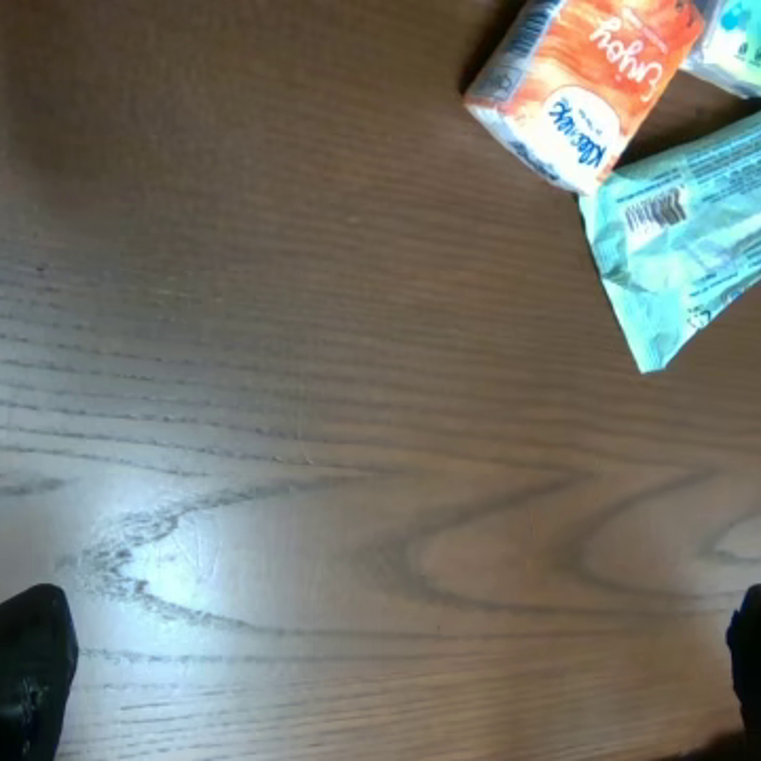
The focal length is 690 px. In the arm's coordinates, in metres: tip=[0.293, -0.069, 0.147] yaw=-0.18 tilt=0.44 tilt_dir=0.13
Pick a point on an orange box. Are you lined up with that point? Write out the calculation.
Orange box: at (576, 75)
Going straight down, the gripper lands at: (203, 343)
Gap right in the picture ≈ 0.117 m
Gap up in the picture ≈ 0.085 m
Picture right, in the arm's axes = (cos(yaw), sin(yaw)) = (cos(-0.18), sin(-0.18)) = (0.984, -0.179)
Picture up, in the arm's axes = (-sin(yaw), cos(yaw)) = (0.179, 0.984)
Move = gap right × picture right + gap up × picture up = 0.117 × (0.984, -0.179) + 0.085 × (0.179, 0.984) = (0.130, 0.063) m
Goal = tip + move = (0.293, -0.069) + (0.130, 0.063) = (0.423, -0.006) m
Distance to move = √(0.130² + 0.063²) = 0.144 m
Lined up (within 0.02 m)? 0.144 ≥ 0.02, so no
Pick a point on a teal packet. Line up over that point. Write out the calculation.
Teal packet: at (717, 214)
Going straight down, the gripper lands at: (203, 343)
Gap right in the picture ≈ 0.188 m
Gap up in the picture ≈ 0.040 m
Picture right, in the arm's axes = (cos(yaw), sin(yaw)) = (cos(-0.18), sin(-0.18)) = (0.984, -0.179)
Picture up, in the arm's axes = (-sin(yaw), cos(yaw)) = (0.179, 0.984)
Move = gap right × picture right + gap up × picture up = 0.188 × (0.984, -0.179) + 0.040 × (0.179, 0.984) = (0.192, 0.006) m
Goal = tip + move = (0.293, -0.069) + (0.192, 0.006) = (0.485, -0.063) m
Distance to move = √(0.192² + 0.006²) = 0.192 m
Lined up to begin with (within 0.02 m)? 0.192 ≥ 0.02, so no
